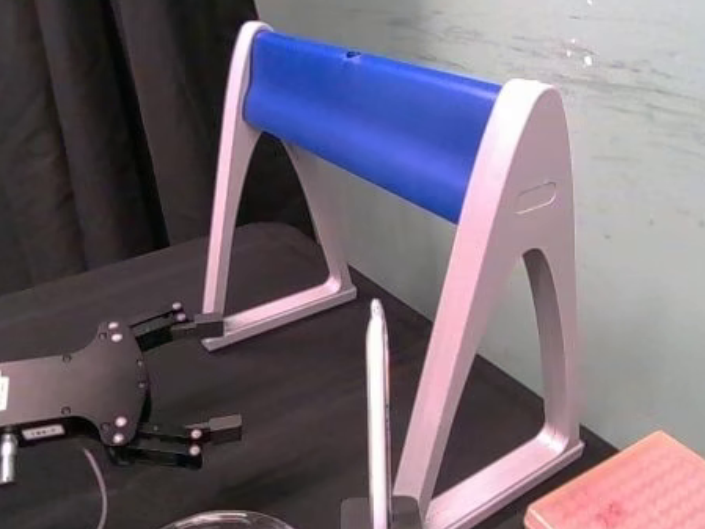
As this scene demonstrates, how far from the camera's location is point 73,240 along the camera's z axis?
1.09 m

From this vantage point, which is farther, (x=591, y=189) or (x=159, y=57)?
(x=159, y=57)

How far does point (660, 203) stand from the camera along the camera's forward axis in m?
0.65

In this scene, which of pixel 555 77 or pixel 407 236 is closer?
pixel 555 77

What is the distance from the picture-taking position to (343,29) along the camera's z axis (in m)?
1.05

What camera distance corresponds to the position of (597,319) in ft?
2.53

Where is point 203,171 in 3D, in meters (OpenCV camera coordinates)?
(-0.229, -0.142, 0.954)

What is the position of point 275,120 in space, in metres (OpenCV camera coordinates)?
(-0.057, -0.106, 0.461)

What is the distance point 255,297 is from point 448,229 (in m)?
0.43

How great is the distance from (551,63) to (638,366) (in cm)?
37.1

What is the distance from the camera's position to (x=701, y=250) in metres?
0.63

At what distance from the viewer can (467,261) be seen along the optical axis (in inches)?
11.82

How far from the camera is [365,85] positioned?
0.36 meters

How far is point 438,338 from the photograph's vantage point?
12.61 inches

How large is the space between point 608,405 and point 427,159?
60.6cm

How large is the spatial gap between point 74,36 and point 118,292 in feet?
1.50

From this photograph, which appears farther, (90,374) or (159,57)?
(159,57)
